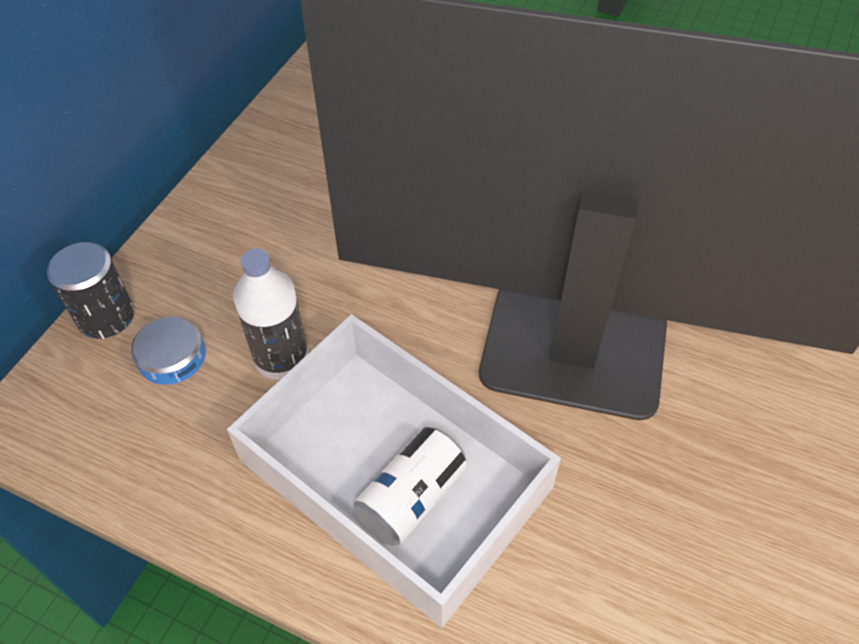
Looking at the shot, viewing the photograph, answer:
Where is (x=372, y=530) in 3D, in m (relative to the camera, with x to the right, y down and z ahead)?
(-0.061, 0.225, 0.908)

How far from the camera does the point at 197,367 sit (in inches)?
40.94

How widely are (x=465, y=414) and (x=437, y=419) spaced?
55mm

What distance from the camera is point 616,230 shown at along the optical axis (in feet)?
2.737

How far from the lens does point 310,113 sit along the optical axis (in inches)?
52.35

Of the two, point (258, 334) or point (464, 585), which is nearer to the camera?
point (464, 585)

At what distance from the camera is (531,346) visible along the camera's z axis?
1.055m

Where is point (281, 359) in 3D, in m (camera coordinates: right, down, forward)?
(-0.177, 0.044, 1.006)

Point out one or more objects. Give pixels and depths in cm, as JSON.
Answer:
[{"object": "can", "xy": [168, 350], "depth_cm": 102.6}]

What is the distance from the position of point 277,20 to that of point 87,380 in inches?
28.53

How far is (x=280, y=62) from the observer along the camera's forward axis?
1.490m

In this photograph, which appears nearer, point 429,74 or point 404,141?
point 429,74

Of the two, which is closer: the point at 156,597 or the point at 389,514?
the point at 389,514

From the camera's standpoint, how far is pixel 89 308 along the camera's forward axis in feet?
3.351

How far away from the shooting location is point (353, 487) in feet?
3.126

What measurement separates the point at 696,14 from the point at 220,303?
221.4 centimetres

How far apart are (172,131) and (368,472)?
0.639m

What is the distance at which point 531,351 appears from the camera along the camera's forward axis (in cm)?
105.1
